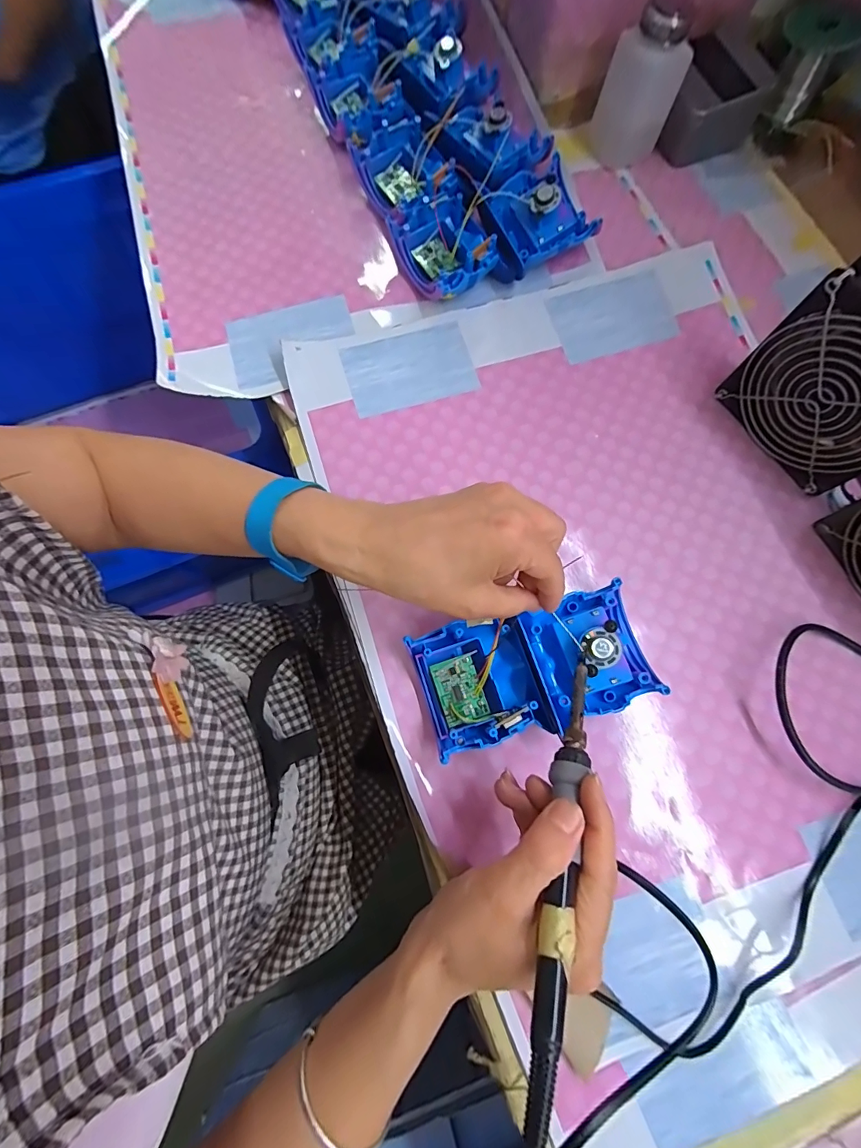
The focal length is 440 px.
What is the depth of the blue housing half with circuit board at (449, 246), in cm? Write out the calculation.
Edge pixels: (421, 199), (466, 291)
Actual span ≈ 9.2 cm
Span in the image = √((466 − 421)² + (291 − 199)²) = 102 px
Distance = focal length × actual span / span in the image = 440 × 9.2 / 102 = 39.7 cm
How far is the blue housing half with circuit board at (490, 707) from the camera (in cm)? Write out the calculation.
Edge pixels: (455, 621), (494, 745)
Actual span ≈ 9.0 cm
Span in the image = √((494 − 455)² + (745 − 621)²) = 130 px
Distance = focal length × actual span / span in the image = 440 × 9.0 / 130 = 30.5 cm
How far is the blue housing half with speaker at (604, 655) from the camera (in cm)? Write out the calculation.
Edge pixels: (566, 593), (613, 713)
Actual span ≈ 9.0 cm
Span in the image = √((613 − 566)² + (713 − 593)²) = 129 px
Distance = focal length × actual span / span in the image = 440 × 9.0 / 129 = 30.7 cm
